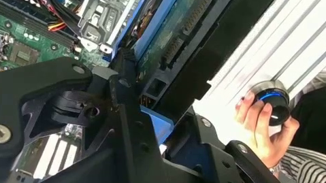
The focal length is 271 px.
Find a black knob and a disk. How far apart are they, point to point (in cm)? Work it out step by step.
Black knob: at (274, 100), depth ≈ 44.3 cm
Disk: at (187, 25), depth ≈ 10.2 cm
Difference across the image ≈ 21.8 cm
Depth difference = 44.3 − 10.2 = 34.1 cm
Total distance = √(difference across the image² + depth difference²) = √(21.8² + 34.1²) = 40.5 cm
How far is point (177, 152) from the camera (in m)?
0.12
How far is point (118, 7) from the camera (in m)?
0.26
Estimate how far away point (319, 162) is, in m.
0.67
